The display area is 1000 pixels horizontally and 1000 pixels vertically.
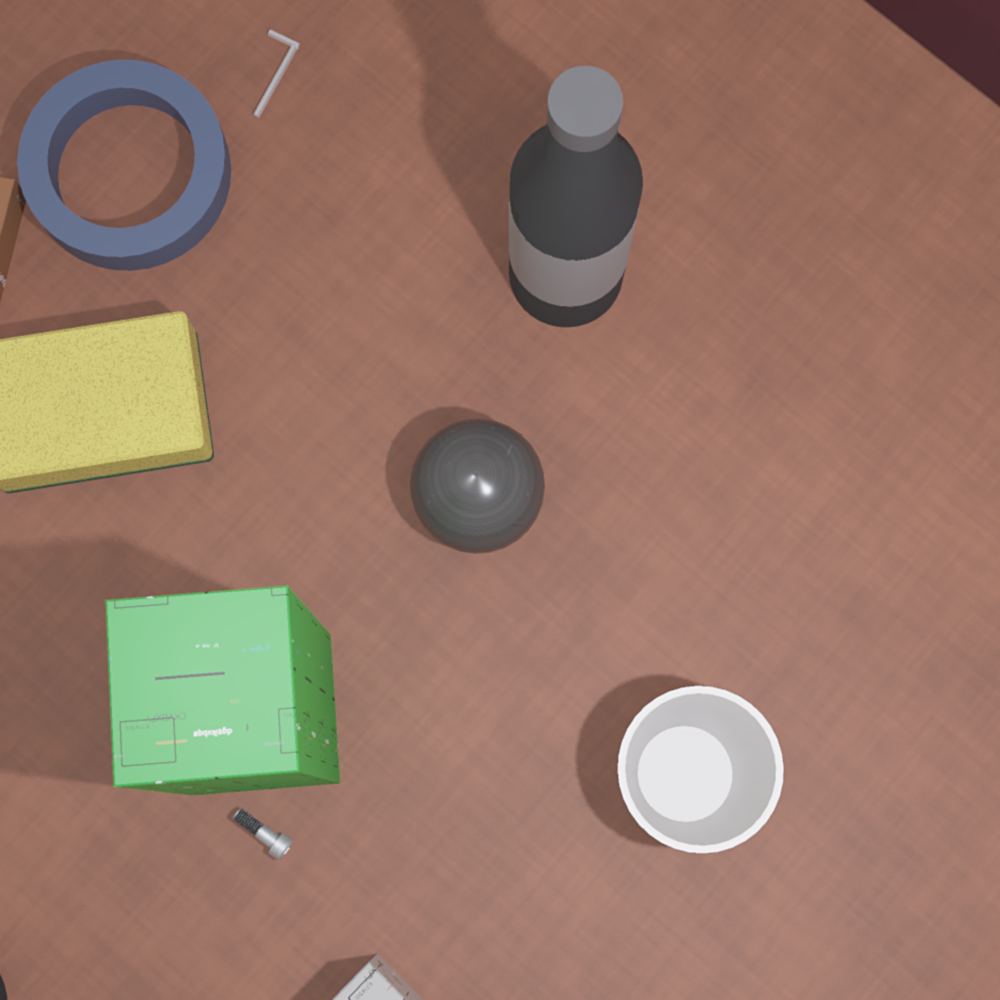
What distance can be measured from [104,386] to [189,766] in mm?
257

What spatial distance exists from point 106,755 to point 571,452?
0.917 feet

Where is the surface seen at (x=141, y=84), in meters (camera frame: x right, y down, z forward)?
(-0.186, -0.215, 0.963)

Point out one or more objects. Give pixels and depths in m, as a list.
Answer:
- bolt (264, 834): 0.909 m

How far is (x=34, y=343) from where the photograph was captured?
0.925 meters

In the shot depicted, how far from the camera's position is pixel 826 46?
3.252 ft

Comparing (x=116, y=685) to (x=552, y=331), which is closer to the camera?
(x=116, y=685)

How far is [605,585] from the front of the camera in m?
0.941

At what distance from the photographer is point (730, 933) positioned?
2.987 ft

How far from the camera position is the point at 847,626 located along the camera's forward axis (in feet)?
3.074

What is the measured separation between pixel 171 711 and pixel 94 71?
38.9 centimetres

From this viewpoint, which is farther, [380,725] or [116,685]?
[380,725]

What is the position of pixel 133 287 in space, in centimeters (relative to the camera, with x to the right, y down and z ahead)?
(-19.1, -11.1, 96.8)

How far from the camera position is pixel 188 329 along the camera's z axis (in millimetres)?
929

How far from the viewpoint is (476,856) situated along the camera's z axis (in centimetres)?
91.7

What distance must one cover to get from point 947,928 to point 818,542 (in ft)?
0.656

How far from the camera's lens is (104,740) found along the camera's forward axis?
3.043ft

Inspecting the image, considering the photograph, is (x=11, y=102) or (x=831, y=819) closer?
(x=831, y=819)
